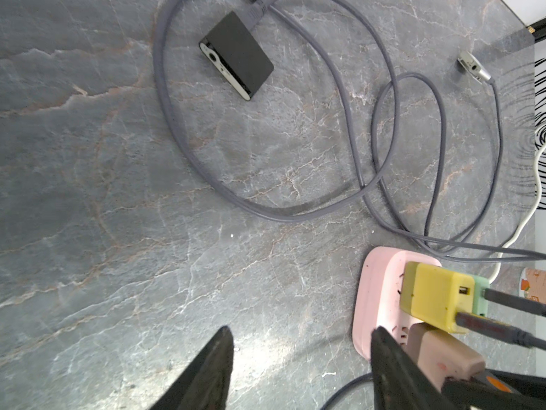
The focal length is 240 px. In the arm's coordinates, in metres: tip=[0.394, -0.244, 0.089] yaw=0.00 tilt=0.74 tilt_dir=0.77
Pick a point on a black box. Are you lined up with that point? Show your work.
Black box: at (236, 65)
Spot straight below the gripper: (238, 281)
Offset right in the picture ≈ -0.007 m
Offset up in the picture ≈ 0.131 m
Picture right, in the arm's axes = (cos(yaw), sin(yaw)) = (cos(0.00), sin(0.00)) = (1.000, 0.000)
Picture up, in the arm's axes = (-sin(yaw), cos(yaw)) = (0.000, 1.000)
Move = offset right · picture right + offset up · picture up = -0.007 · (1.000, 0.000) + 0.131 · (0.000, 1.000) = (-0.007, 0.131) m
Goal = tip + move = (0.394, -0.244) + (-0.007, 0.131) = (0.387, -0.113) m
Distance to move = √((-0.007)² + 0.131²) = 0.131 m
Lined up (within 0.02 m)? 0.131 ≥ 0.02, so no
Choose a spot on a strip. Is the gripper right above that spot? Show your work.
Strip: at (374, 298)
Spot straight below the gripper: (238, 281)
Offset right in the picture ≈ 0.111 m
Offset up in the picture ≈ -0.026 m
Picture right, in the arm's axes = (cos(yaw), sin(yaw)) = (cos(0.00), sin(0.00)) = (1.000, 0.000)
Picture up, in the arm's axes = (-sin(yaw), cos(yaw)) = (0.000, 1.000)
Move = offset right · picture right + offset up · picture up = 0.111 · (1.000, 0.000) + (-0.026) · (0.000, 1.000) = (0.111, -0.026) m
Goal = tip + move = (0.394, -0.244) + (0.111, -0.026) = (0.505, -0.270) m
Distance to move = √(0.111² + (-0.026)²) = 0.114 m
Lined up (within 0.02 m)? 0.114 ≥ 0.02, so no
